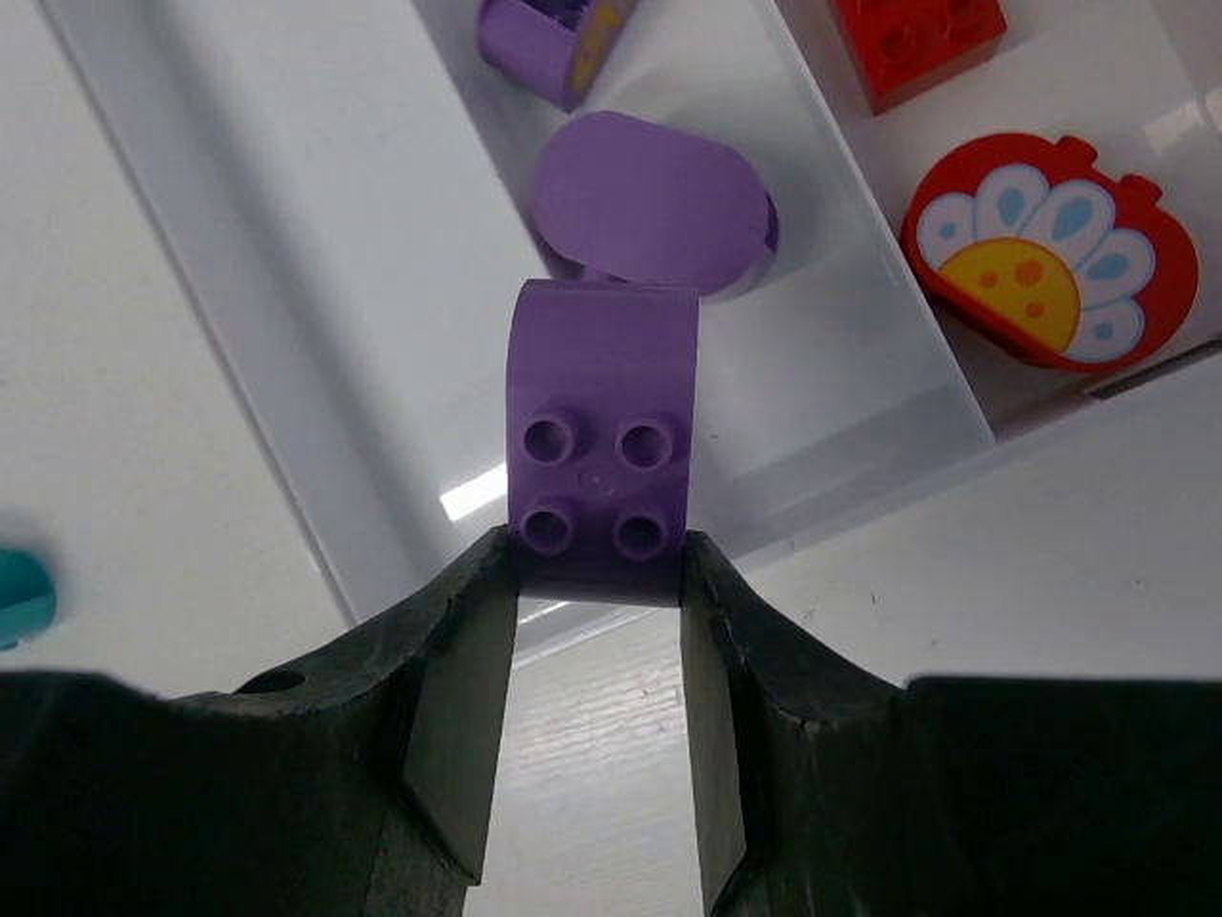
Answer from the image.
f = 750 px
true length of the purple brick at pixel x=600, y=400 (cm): 5.7
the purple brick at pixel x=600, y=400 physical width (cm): 3.1
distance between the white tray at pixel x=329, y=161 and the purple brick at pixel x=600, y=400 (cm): 17.8
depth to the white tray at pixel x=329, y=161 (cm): 24.9
